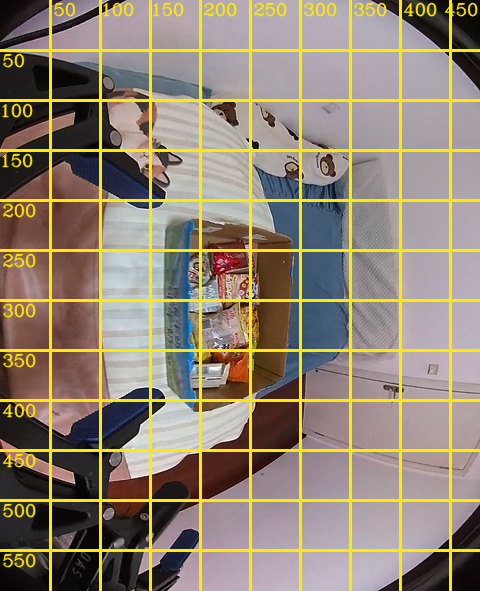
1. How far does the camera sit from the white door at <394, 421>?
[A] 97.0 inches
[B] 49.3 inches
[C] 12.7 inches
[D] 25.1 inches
[B] 49.3 inches
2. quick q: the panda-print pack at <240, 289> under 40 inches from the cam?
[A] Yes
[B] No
[A] Yes
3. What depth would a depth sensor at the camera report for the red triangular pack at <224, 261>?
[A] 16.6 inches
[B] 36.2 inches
[A] 16.6 inches
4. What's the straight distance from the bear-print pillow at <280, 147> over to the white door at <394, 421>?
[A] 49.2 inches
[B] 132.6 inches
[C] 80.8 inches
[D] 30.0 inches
[C] 80.8 inches
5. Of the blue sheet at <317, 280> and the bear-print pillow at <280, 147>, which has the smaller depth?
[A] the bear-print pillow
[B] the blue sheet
[A] the bear-print pillow
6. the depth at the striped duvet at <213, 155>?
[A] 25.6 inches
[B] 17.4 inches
[B] 17.4 inches
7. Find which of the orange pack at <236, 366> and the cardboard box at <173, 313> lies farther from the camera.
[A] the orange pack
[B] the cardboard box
[A] the orange pack
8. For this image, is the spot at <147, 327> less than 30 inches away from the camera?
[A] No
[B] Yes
[B] Yes
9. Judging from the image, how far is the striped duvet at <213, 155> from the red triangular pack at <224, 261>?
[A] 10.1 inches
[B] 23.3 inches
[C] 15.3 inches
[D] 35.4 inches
[A] 10.1 inches
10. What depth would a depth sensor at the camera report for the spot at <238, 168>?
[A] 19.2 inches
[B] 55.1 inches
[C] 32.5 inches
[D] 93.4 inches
[A] 19.2 inches
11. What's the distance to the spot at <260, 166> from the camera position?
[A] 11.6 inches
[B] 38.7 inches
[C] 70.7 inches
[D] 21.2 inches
[B] 38.7 inches
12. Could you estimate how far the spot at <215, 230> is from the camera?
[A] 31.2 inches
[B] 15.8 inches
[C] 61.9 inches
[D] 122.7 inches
[B] 15.8 inches
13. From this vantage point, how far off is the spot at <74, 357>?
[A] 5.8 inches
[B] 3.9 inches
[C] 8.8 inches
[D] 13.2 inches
[D] 13.2 inches
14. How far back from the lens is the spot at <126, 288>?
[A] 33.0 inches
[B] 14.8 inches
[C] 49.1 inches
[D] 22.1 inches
[B] 14.8 inches
